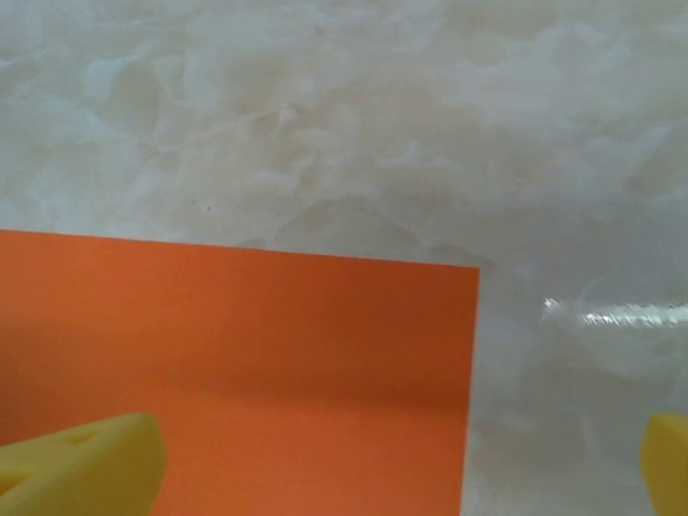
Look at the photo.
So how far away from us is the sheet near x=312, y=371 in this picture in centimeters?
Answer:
14.4 cm
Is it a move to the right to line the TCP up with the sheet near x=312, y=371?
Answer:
no
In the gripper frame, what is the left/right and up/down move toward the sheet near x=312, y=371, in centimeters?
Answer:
left by 2.6 cm and down by 2.2 cm
